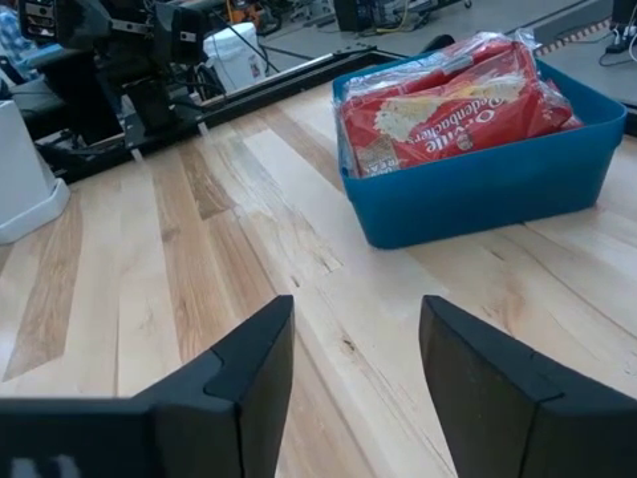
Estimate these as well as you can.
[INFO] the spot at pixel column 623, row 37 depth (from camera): 94.3 in
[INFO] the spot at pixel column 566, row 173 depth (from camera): 11.0 in
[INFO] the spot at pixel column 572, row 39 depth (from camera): 107.3 in
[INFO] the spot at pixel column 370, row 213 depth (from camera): 11.8 in
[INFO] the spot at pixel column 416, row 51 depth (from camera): 120.4 in
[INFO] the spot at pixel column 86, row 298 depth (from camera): 14.3 in
